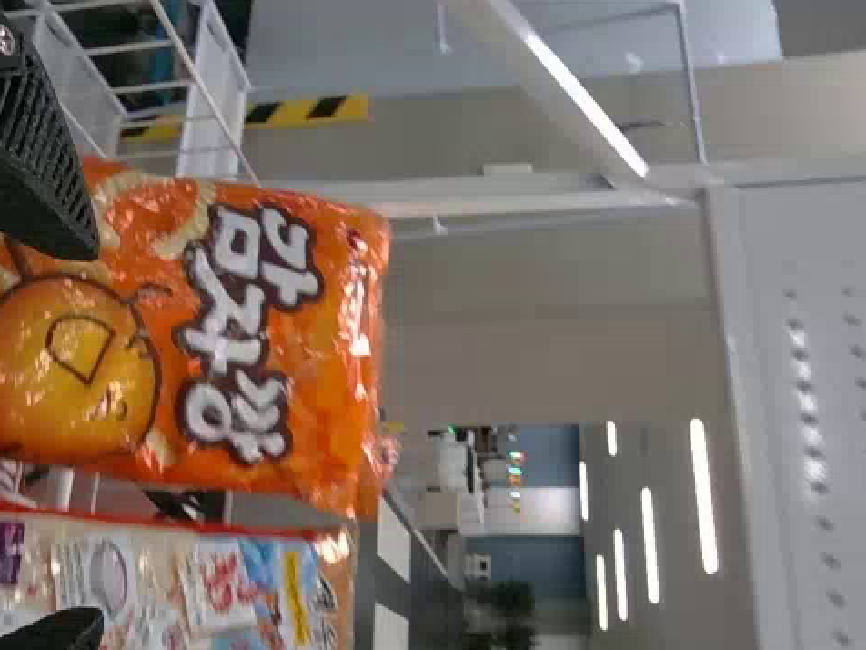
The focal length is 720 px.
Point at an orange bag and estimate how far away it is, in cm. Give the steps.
Position in the image: (140, 335)
Endpoints: (114, 474), (142, 173)
Size in pixels = √((142 − 114)² + (474 − 173)²) = 302 px
Real size ≈ 13.3 cm
Distance from the camera = focal length × real size / size in pixels = 720 × 13.3 / 302 = 31.7 cm
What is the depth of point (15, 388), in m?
0.278
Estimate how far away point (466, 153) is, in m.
1.818
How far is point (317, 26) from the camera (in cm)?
202.0
